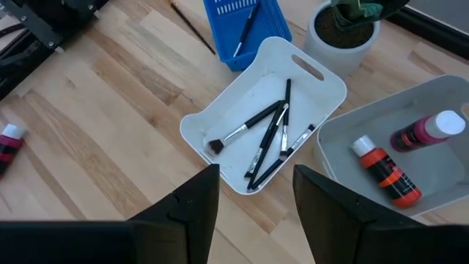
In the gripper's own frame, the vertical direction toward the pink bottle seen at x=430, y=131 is down.
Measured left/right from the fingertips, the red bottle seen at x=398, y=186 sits 19.8 cm to the right.
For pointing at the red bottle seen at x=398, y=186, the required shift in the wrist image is down.
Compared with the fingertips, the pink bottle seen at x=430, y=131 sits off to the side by 21.0 cm to the right.
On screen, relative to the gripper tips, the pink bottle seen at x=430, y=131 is higher.
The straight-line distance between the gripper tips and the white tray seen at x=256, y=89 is 30.6 cm.
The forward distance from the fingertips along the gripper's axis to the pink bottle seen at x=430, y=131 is 15.4 cm.
